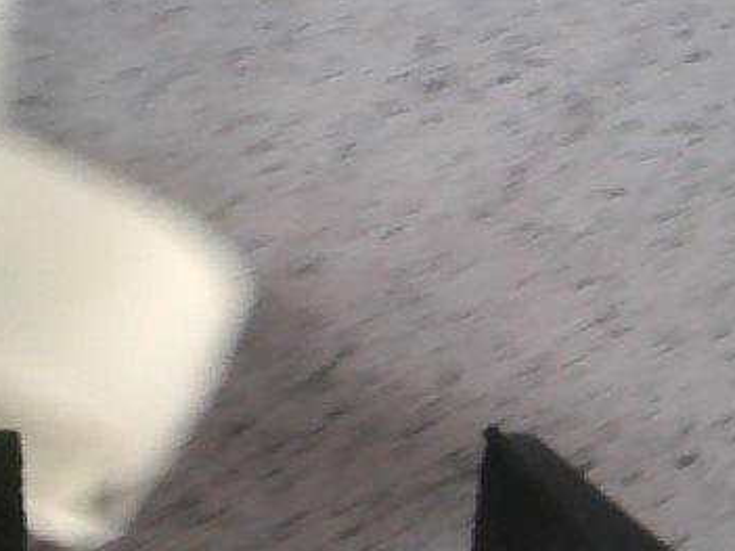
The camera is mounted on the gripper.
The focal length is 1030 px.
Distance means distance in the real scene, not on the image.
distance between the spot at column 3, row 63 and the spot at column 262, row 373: 7.3 centimeters
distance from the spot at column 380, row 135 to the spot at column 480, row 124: 2.1 centimeters
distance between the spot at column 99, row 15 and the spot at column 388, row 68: 5.7 centimeters
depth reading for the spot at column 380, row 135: 19.8 centimeters
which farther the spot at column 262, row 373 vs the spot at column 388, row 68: the spot at column 388, row 68
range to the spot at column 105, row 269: 12.0 centimeters
